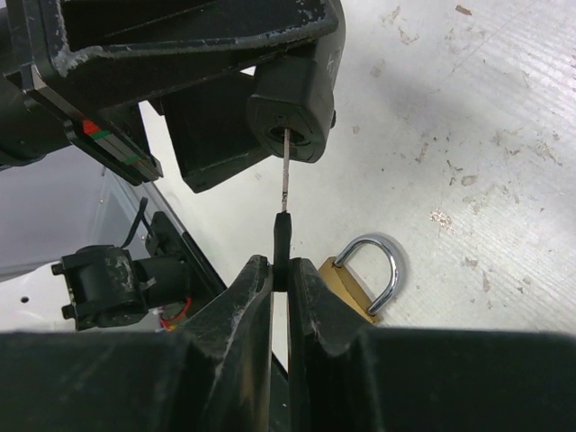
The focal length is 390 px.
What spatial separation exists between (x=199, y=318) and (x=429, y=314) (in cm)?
24.2

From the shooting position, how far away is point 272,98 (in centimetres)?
12.5

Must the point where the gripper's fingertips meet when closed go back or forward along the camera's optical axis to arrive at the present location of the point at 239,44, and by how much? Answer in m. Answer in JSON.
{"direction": "back", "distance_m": 0.034}

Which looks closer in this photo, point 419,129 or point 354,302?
point 419,129

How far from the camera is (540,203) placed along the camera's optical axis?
0.23 meters

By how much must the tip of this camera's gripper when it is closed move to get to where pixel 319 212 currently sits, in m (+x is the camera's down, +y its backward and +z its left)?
(-0.021, -0.206, -0.031)

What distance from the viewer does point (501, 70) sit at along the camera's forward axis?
24.3 centimetres

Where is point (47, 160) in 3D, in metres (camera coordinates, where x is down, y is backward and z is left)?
(-0.088, -0.615, 0.383)

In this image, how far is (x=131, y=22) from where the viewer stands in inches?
4.77

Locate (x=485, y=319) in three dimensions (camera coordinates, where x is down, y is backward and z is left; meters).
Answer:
(0.069, -0.261, -0.132)

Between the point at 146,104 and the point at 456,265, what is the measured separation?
18.92 inches

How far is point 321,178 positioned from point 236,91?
175mm

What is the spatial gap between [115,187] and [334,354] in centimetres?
68.2

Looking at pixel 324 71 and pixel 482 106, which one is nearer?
pixel 324 71

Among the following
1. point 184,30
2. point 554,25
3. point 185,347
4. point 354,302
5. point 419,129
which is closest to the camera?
point 185,347

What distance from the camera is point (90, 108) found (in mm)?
120

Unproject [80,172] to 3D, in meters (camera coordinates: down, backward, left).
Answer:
(-0.074, -0.662, 0.354)

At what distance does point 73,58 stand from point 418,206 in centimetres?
24.3

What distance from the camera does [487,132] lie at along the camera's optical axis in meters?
0.25

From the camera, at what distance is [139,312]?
1.441ft

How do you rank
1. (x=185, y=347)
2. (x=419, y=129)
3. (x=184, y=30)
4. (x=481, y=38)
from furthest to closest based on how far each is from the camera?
(x=419, y=129) → (x=481, y=38) → (x=184, y=30) → (x=185, y=347)

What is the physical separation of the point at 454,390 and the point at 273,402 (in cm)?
42.7

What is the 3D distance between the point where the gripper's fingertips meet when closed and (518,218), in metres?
0.17

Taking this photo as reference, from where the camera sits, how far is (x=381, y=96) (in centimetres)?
30.3

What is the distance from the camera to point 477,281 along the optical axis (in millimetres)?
262

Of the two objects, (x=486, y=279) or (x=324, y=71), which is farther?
(x=486, y=279)

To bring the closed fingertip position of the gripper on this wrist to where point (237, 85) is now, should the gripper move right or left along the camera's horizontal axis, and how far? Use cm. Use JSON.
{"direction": "left", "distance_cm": 2.1}
